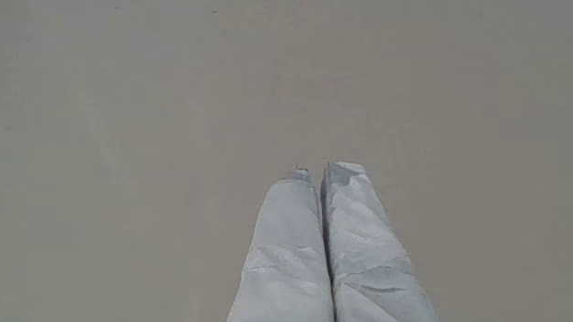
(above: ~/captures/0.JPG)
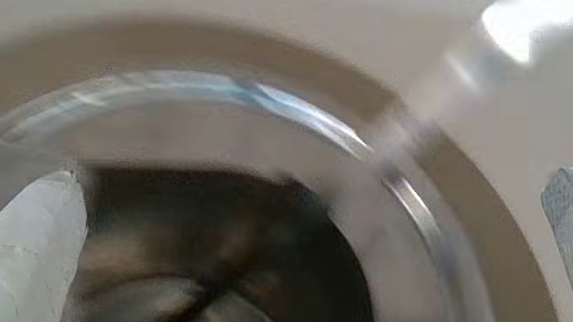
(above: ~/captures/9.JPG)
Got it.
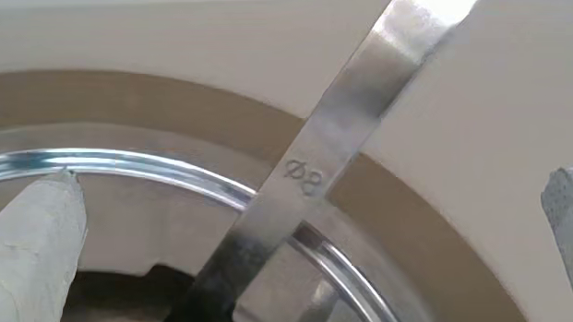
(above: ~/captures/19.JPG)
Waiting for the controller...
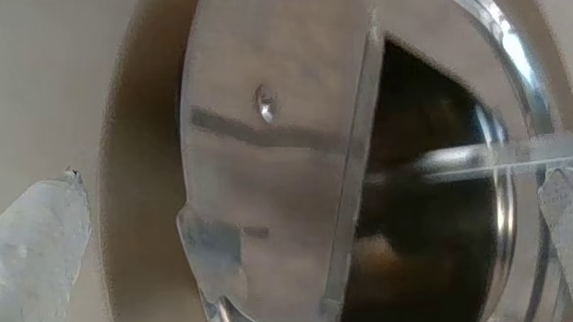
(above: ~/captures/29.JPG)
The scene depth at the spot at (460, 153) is 311 mm.
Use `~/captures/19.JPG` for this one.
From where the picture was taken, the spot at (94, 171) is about 208 mm away.
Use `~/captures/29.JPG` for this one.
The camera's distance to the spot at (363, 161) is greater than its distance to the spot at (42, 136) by 78 mm.
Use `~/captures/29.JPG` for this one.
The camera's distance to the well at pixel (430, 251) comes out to 290 mm.
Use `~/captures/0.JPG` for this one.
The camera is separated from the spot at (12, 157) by 231 mm.
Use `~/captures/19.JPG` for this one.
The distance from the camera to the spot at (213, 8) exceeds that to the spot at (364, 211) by 60 mm.
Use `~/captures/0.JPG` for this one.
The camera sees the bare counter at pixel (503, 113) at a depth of 254 mm.
